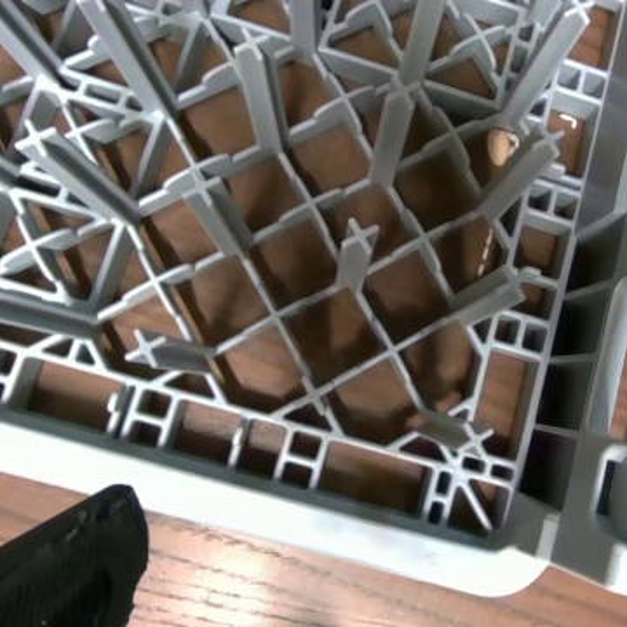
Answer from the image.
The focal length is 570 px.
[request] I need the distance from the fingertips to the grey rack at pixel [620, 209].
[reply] 194 mm
